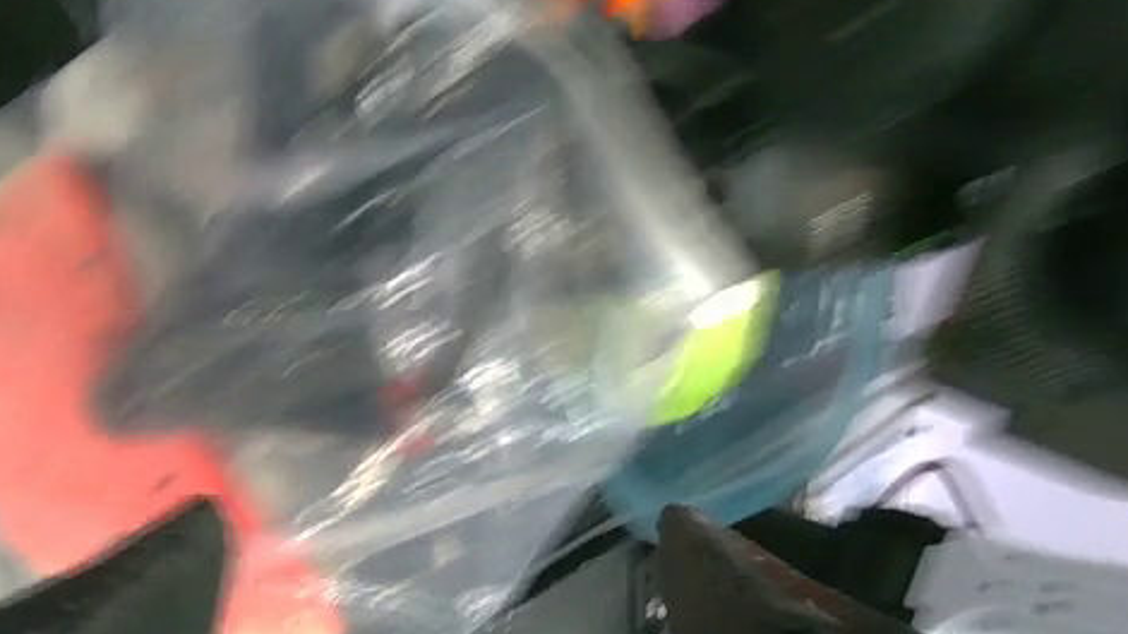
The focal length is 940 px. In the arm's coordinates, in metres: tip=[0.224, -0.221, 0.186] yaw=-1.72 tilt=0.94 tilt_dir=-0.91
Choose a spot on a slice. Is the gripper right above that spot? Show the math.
Slice: pixel (34, 375)
Where the gripper would land: (119, 385)
Error right in the picture ≈ -0.013 m
Error up in the picture ≈ 0.001 m
Picture right, in the arm's axes = (cos(yaw), sin(yaw)) = (cos(-1.72), sin(-1.72)) = (-0.149, -0.989)
Picture up, in the arm's axes = (-sin(yaw), cos(yaw)) = (0.989, -0.149)
Move = error right × picture right + error up × picture up = -0.013 × (-0.149, -0.989) + 0.001 × (0.989, -0.149) = (0.003, 0.013) m
New position = tip + move = (0.224, -0.221) + (0.003, 0.013) = (0.227, -0.208) m
Length of the move = √(0.003² + 0.013²) = 0.013 m
Lined up (within 0.02 m)? 0.013 < 0.02, so yes
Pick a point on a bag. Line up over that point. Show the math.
Bag: pixel (409, 243)
Where the gripper would land: (119, 385)
Error right in the picture ≈ 0.035 m
Error up in the picture ≈ 0.038 m
Picture right, in the arm's axes = (cos(yaw), sin(yaw)) = (cos(-1.72), sin(-1.72)) = (-0.149, -0.989)
Picture up, in the arm's axes = (-sin(yaw), cos(yaw)) = (0.989, -0.149)
Move = error right × picture right + error up × picture up = 0.035 × (-0.149, -0.989) + 0.038 × (0.989, -0.149) = (0.032, -0.040) m
New position = tip + move = (0.224, -0.221) + (0.032, -0.040) = (0.256, -0.261) m
Length of the move = √(0.032² + (-0.040)²) = 0.051 m
Already lined up (within 0.02 m)? 0.051 ≥ 0.02, so no
